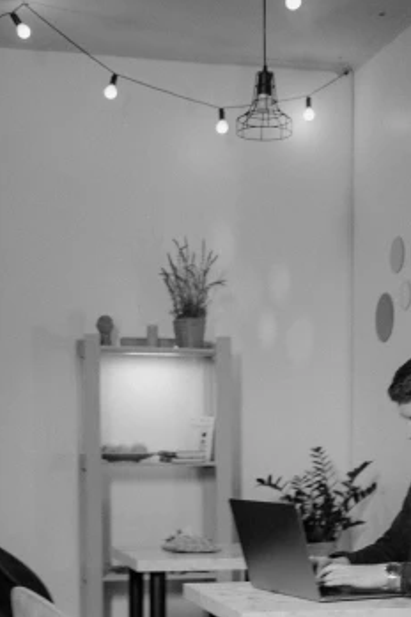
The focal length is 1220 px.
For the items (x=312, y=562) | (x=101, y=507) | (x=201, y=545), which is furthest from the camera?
(x=101, y=507)

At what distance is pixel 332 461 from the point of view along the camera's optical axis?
625 centimetres

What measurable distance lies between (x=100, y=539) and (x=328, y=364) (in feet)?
5.07

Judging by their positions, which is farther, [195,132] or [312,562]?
[195,132]

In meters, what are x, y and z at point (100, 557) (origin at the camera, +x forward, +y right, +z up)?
(5.51, -0.49, -1.14)

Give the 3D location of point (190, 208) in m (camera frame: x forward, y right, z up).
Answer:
(6.18, -0.08, 0.49)

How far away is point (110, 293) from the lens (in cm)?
605

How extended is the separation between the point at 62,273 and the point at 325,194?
4.62 ft

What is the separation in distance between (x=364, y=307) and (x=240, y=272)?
0.65 m

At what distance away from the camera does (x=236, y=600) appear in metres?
2.93

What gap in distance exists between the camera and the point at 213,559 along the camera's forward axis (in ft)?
14.0

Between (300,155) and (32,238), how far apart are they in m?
1.43

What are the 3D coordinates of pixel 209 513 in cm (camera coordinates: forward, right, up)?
(602, 2, -102)

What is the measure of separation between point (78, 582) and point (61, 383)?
3.20 ft

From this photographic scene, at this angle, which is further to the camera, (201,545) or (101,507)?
(101,507)

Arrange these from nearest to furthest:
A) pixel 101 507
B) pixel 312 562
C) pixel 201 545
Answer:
pixel 312 562, pixel 201 545, pixel 101 507

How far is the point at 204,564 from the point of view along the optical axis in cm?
426

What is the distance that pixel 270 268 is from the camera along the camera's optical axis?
6256 mm

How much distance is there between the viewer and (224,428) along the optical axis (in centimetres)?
580

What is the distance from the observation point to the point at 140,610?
181 inches

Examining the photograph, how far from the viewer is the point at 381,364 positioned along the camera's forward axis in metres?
5.90

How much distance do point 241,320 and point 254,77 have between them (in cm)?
121

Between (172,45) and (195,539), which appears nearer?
(195,539)
